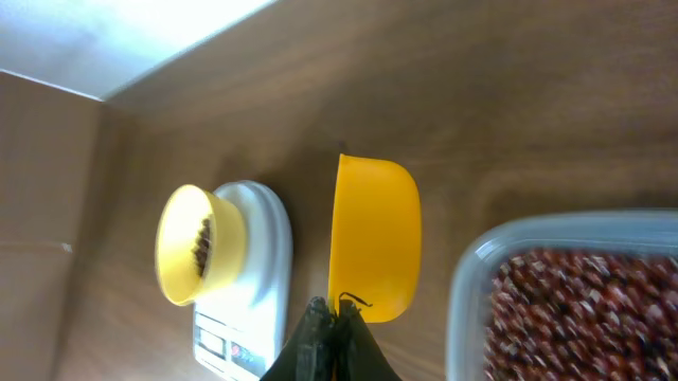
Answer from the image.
1. Before I go further, how long is the scoop, in mm?
Approximately 56mm
